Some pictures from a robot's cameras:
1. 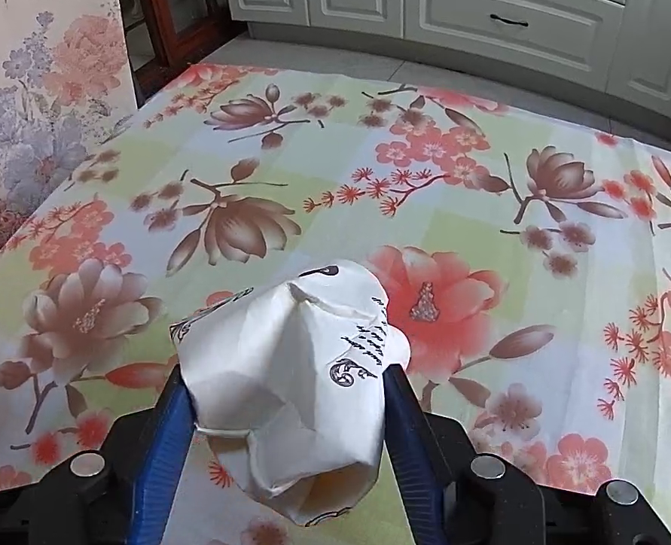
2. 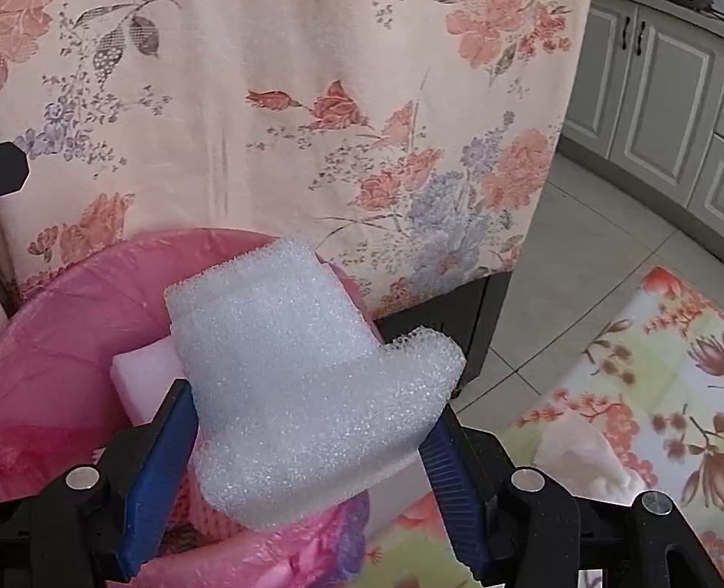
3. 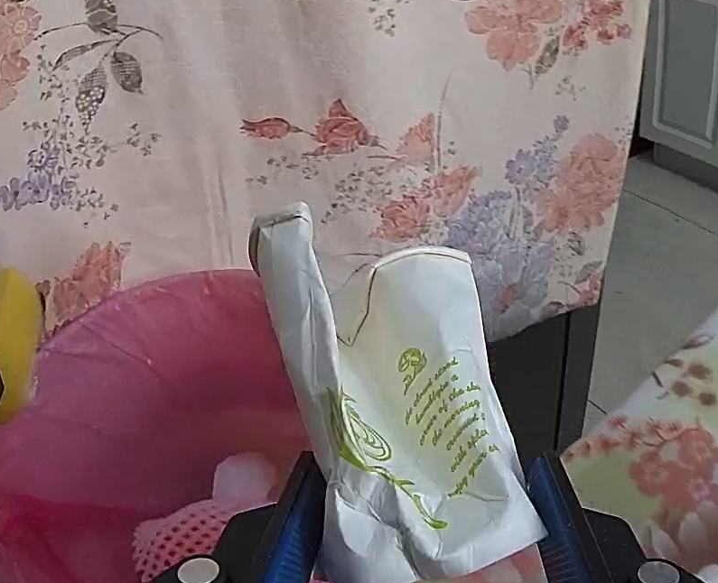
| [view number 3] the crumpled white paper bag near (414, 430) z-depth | 11 centimeters |
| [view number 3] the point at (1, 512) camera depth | 23 centimeters |
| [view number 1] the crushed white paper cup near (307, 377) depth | 11 centimeters |
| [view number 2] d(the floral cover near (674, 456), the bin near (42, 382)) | 44 centimeters |
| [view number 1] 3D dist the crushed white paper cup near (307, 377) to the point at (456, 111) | 25 centimeters |
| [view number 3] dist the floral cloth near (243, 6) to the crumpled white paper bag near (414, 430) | 32 centimeters |
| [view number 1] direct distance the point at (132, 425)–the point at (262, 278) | 14 centimeters |
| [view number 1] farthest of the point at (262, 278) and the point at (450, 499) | The point at (262, 278) |
